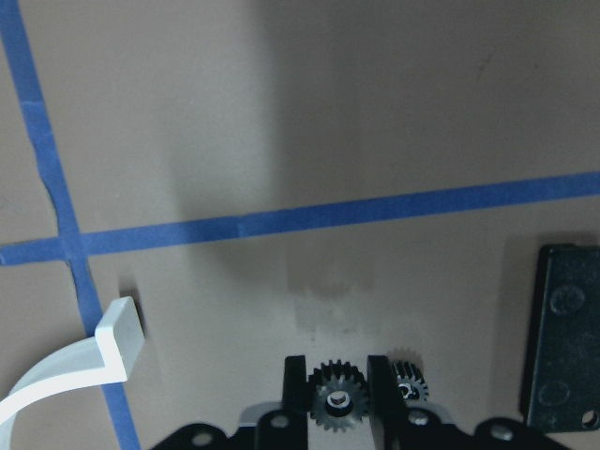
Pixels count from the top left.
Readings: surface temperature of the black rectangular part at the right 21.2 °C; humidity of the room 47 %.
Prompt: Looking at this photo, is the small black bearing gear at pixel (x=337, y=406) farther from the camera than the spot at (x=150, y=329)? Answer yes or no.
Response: No.

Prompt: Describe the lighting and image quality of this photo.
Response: Dim lighting, slightly soft and grainy

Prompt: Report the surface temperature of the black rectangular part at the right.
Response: 21.2 °C

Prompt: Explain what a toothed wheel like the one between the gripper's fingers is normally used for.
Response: It is a gear, normally used to transmit rotation between moving parts of a machine.

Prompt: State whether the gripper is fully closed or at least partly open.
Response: The gripper is partly open, with its fingers on either side of a gear.

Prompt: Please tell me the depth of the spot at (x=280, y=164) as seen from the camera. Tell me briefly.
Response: Somewhere near 17.3 centimetres.

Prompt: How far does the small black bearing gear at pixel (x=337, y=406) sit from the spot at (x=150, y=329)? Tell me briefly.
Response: Roughly 10.2 centimetres.

